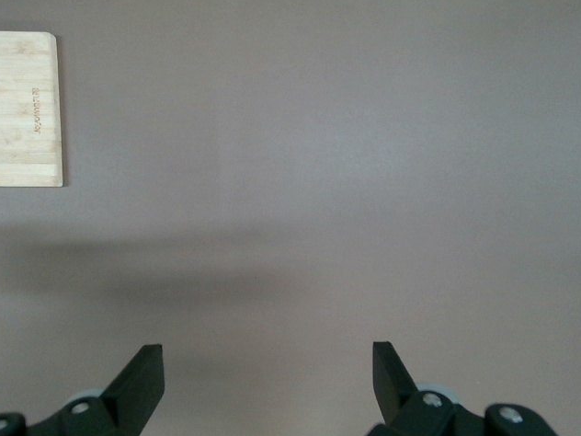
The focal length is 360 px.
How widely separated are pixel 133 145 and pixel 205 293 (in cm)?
27.2

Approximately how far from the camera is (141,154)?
1.914ft

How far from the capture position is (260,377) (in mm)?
615

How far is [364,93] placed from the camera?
1.876 feet

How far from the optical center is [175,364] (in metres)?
0.614

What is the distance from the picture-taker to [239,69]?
1.871 feet

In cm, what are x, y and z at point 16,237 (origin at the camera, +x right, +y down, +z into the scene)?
(-46.3, 3.3, 59.6)

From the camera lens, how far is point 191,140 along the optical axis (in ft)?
1.905

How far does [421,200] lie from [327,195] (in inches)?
6.12

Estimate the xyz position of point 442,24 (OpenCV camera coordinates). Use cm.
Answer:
(24.3, -30.9, 56.1)

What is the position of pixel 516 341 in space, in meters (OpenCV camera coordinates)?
(0.389, 0.213, 0.605)

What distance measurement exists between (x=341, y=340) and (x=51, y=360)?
50.6cm

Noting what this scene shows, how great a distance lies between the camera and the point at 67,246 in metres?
0.598

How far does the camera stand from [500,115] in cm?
57.3

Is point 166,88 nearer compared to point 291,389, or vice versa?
point 166,88

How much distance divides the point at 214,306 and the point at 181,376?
14.0cm

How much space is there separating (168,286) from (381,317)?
1.202 ft

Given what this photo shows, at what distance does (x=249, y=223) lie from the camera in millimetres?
592

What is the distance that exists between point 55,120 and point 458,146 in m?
0.653
